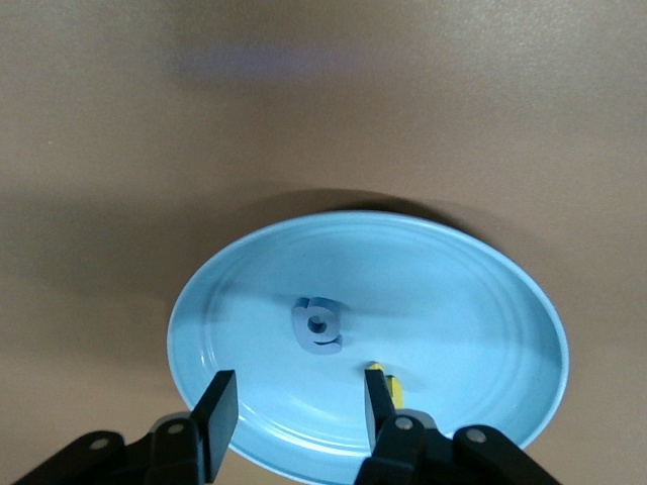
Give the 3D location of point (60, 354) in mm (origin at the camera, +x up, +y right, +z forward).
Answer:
(-70, -169, 247)

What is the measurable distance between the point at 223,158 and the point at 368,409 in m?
0.117

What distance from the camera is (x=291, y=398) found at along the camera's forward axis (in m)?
0.237

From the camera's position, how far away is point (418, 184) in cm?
16.5

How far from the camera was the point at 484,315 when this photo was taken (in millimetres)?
191

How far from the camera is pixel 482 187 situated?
0.534ft

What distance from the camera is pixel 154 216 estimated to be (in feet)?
0.615

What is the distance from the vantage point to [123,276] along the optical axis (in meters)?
0.208

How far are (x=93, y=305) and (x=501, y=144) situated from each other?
0.226 meters

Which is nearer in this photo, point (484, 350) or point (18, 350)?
point (484, 350)

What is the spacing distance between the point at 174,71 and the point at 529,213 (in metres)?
0.157

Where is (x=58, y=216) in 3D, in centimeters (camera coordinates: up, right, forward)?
(1.4, -13.4, 19.4)

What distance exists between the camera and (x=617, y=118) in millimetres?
144

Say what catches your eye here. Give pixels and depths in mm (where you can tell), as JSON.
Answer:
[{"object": "yellow letter", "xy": [390, 386]}, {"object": "blue letter", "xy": [316, 325], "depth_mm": 203}]

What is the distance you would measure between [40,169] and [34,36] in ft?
0.190

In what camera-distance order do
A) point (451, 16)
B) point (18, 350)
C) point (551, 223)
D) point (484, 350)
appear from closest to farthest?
point (451, 16)
point (551, 223)
point (484, 350)
point (18, 350)

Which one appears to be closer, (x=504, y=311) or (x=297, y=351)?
(x=504, y=311)

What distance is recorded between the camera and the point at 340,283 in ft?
0.625
